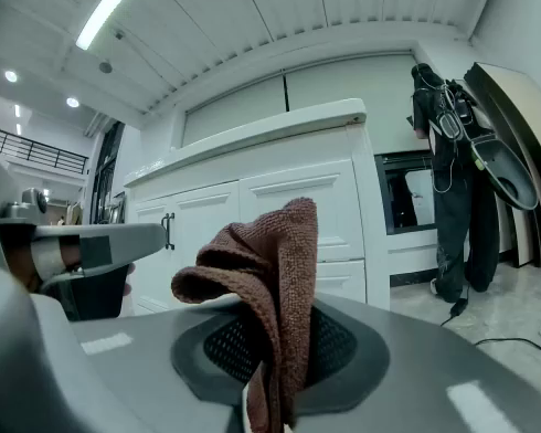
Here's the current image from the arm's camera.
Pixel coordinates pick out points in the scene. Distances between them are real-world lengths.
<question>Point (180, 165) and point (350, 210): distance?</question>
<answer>0.550 meters</answer>
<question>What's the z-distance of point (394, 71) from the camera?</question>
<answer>1.234 meters</answer>
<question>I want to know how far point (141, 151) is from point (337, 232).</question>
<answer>3.709 meters</answer>
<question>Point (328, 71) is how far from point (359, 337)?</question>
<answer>2.483 meters</answer>
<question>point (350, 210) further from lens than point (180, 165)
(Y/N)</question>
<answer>N</answer>
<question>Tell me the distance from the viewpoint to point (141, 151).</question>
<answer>2.674 meters</answer>
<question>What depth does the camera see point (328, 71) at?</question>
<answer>1.570 meters</answer>
